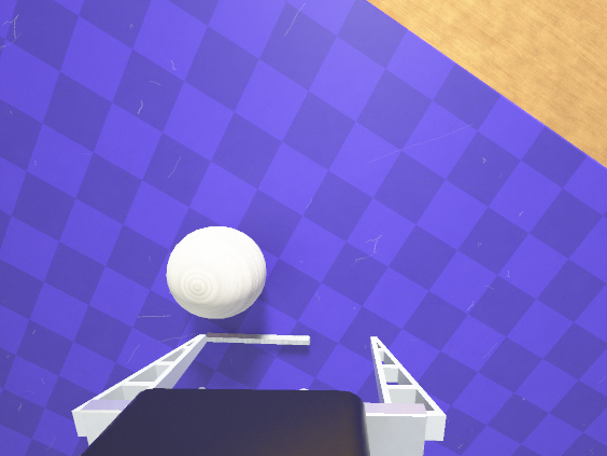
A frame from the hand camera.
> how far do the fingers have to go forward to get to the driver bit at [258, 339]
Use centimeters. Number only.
4.5
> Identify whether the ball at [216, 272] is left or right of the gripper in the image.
left
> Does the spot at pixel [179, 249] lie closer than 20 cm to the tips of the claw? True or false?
true
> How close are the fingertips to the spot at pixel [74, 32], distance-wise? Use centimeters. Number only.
22.6
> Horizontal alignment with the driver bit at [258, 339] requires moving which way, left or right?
left
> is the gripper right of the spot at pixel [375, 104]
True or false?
false
